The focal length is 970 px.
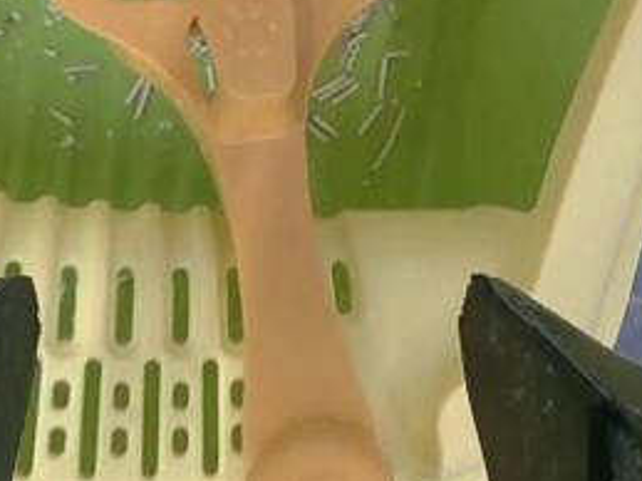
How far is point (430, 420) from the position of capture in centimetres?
21.5

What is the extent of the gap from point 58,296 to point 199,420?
0.04 metres

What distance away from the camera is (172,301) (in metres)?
0.21

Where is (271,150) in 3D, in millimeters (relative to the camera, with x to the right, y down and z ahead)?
(-11, -20, 208)

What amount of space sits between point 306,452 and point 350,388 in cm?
1.7

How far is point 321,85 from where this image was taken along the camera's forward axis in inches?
11.52

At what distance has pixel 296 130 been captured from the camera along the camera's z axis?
0.689 ft

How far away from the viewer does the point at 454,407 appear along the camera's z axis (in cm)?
21.3

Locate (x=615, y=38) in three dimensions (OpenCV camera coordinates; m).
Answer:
(0.058, -0.040, 0.193)

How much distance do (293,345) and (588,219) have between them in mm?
67

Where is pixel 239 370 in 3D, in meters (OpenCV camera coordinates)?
(-0.018, 0.028, 0.213)

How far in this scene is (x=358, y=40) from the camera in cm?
29.2

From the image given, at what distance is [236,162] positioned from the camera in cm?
20.8

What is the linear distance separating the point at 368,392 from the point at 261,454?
3.1 cm

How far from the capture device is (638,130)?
0.659 ft

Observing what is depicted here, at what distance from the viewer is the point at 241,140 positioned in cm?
20.7

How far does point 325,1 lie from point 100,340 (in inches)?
3.54
